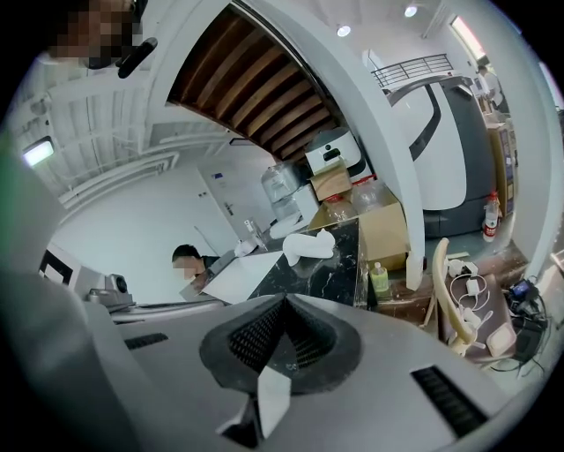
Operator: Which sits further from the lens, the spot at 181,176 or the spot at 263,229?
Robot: the spot at 263,229
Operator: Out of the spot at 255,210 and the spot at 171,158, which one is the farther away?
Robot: the spot at 255,210
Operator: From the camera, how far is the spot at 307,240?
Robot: approx. 1.4 feet
